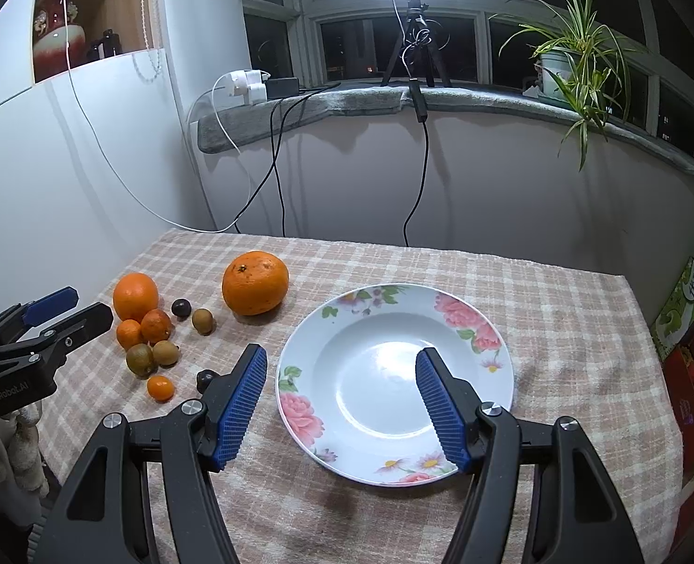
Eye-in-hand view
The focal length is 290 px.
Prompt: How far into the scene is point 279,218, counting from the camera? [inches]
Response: 22.7 in

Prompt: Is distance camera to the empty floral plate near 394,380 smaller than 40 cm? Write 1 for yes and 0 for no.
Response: 1

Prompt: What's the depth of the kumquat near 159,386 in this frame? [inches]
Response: 7.8 in

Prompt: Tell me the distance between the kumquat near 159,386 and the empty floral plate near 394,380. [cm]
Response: 19.7 cm

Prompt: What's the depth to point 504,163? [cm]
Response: 37.9 cm

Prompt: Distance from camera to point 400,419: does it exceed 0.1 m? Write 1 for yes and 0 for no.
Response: 1

